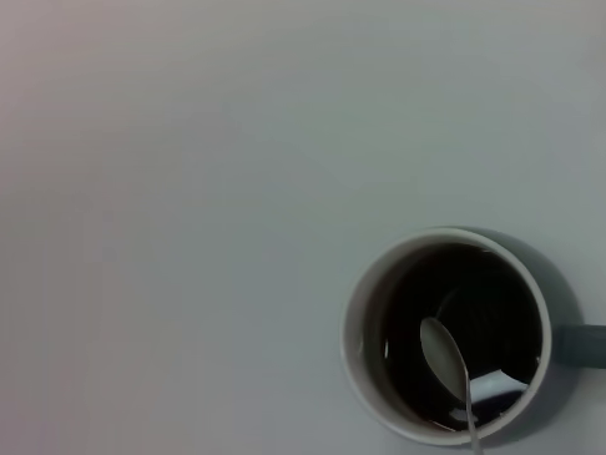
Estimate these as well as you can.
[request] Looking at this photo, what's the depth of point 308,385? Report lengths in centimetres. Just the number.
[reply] 38.6
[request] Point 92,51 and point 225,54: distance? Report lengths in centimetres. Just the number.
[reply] 9.5
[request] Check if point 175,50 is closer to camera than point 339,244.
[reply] nope
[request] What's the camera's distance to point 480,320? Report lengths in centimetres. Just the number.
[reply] 33.9
